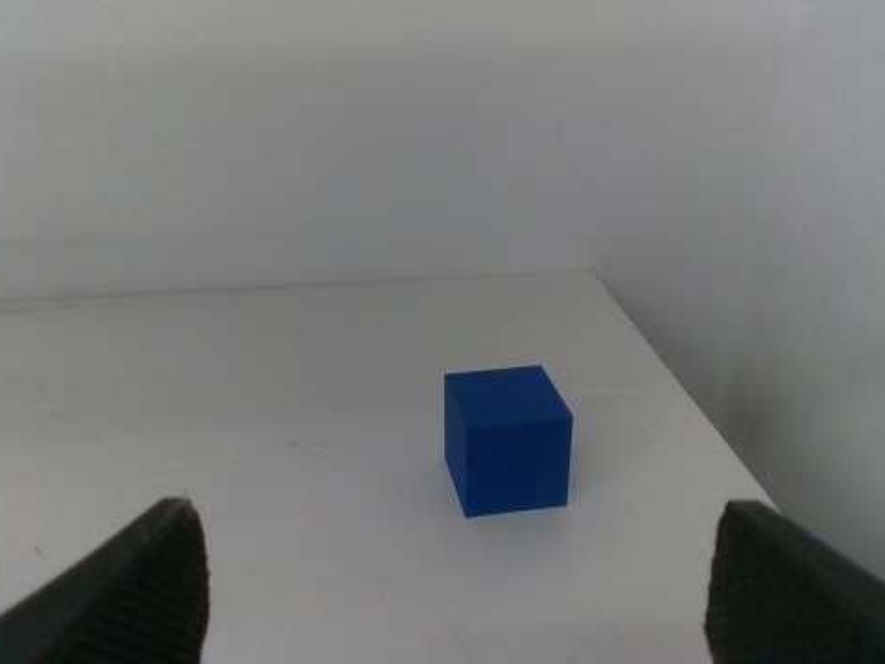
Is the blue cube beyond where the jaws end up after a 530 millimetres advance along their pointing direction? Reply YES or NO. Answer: NO.
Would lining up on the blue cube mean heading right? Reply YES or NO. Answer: YES.
